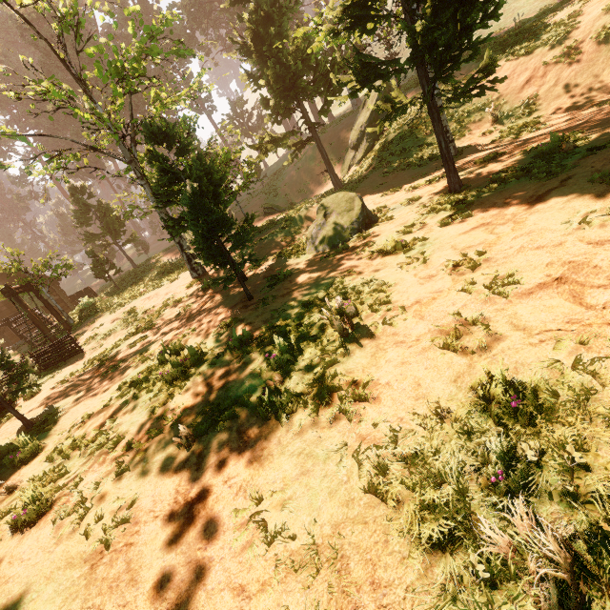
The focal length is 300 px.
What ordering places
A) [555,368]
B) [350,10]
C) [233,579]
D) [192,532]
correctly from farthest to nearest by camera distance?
1. [350,10]
2. [192,532]
3. [555,368]
4. [233,579]

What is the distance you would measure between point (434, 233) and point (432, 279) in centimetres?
244

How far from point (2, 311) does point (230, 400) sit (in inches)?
1194

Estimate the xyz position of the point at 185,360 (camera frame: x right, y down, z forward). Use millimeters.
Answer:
(-2785, 1298, 7102)

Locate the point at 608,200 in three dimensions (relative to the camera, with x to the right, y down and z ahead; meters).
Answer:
(5.17, -1.78, 5.20)

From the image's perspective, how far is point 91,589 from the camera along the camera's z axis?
3256 millimetres

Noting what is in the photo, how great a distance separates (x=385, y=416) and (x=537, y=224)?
4808 mm

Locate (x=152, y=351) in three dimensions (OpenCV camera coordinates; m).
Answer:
(-4.69, 1.42, 9.36)

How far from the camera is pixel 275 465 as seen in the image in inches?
142

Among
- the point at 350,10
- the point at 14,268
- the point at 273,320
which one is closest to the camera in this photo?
the point at 273,320

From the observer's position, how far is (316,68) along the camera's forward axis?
19.7 meters

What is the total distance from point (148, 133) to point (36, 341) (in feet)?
54.6

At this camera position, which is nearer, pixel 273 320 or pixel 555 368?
pixel 555 368

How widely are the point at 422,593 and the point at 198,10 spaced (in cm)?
5116

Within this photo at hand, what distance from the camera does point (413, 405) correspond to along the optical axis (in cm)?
346

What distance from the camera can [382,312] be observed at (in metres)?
5.36

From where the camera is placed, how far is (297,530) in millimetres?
2850

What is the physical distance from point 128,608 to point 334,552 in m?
2.13

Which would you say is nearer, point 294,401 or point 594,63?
point 294,401

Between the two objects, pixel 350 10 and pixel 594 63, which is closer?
pixel 350 10

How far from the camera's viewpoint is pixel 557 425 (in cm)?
260

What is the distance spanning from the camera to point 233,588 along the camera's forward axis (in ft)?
8.76

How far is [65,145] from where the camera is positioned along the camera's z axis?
4362cm
